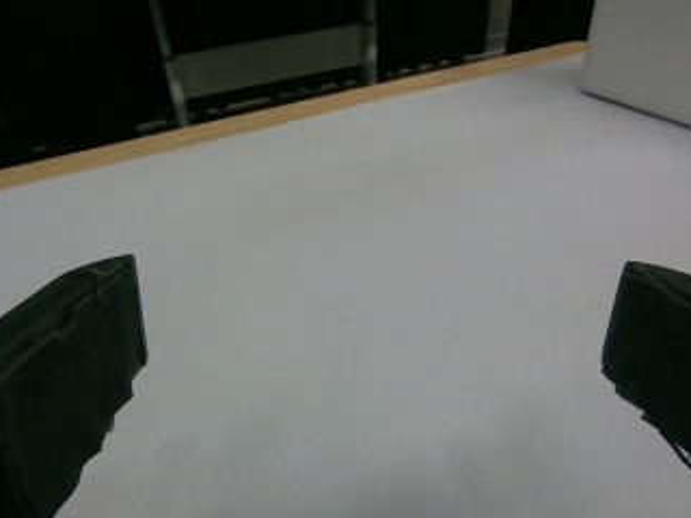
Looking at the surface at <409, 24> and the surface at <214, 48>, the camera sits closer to the surface at <214, 48>.
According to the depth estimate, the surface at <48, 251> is 28.3 cm from the camera.
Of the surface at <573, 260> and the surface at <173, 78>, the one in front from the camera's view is the surface at <573, 260>.
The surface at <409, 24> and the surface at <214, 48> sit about 111.2 cm from each other.
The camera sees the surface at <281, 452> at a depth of 17.4 cm.
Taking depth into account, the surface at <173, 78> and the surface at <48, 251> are 145.8 cm apart.
